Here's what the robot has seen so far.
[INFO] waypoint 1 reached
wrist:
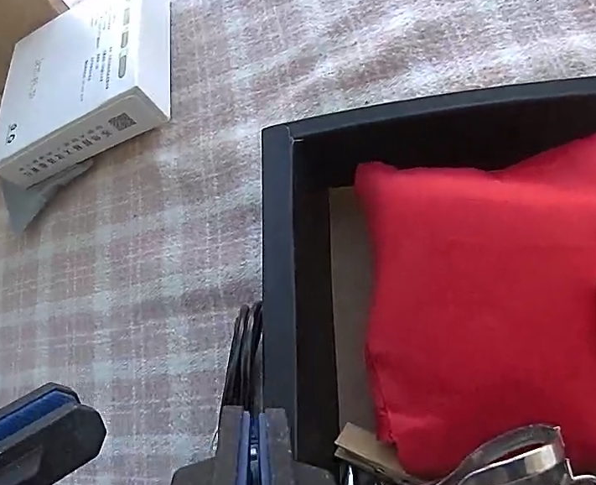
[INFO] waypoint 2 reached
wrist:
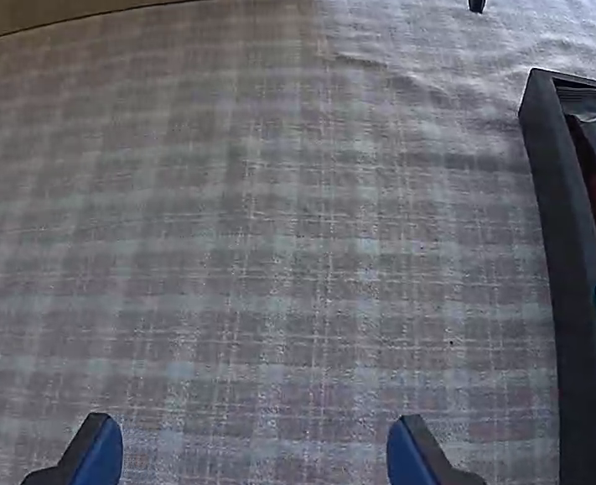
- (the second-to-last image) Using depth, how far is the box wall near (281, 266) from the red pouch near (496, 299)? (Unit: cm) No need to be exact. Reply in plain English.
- I get 7 centimeters.
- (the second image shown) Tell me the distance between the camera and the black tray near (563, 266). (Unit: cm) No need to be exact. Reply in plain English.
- It's 24 centimeters away.
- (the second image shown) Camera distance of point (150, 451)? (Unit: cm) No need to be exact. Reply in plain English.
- Maybe 21 centimeters.
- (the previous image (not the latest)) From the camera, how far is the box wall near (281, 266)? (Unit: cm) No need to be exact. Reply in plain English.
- 17 centimeters from the camera.
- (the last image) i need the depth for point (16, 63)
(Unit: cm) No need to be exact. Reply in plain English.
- Looks like 38 centimeters.
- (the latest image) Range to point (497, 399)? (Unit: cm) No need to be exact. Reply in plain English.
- I'd estimate 22 centimeters.
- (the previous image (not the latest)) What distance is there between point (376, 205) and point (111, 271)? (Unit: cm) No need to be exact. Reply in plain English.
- The distance is about 14 centimeters.
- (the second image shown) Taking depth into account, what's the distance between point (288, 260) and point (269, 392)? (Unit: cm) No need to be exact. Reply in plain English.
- Around 7 centimeters.
